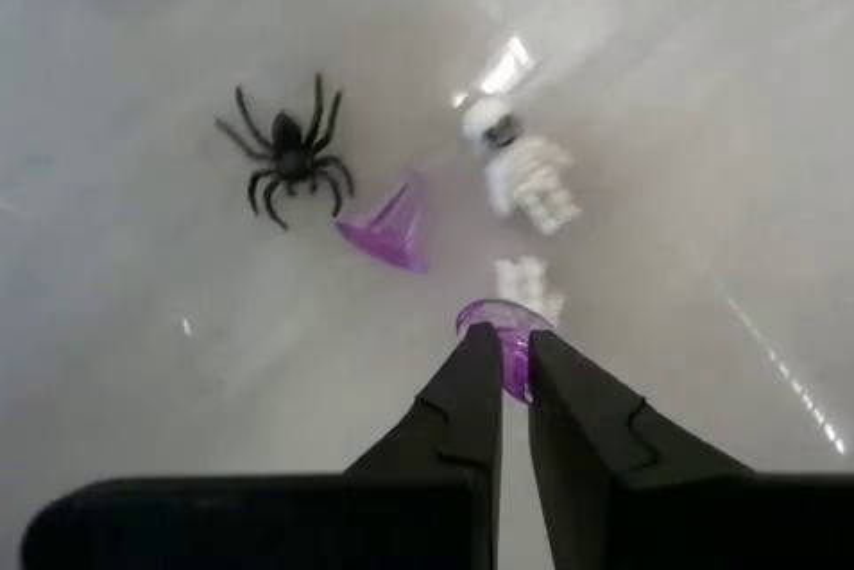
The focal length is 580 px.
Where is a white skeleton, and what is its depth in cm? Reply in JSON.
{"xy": [525, 165], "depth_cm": 13.4}
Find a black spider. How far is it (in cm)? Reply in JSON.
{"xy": [290, 158], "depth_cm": 12.9}
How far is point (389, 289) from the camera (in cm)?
14.6
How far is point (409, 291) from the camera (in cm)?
14.7
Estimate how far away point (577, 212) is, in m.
0.14
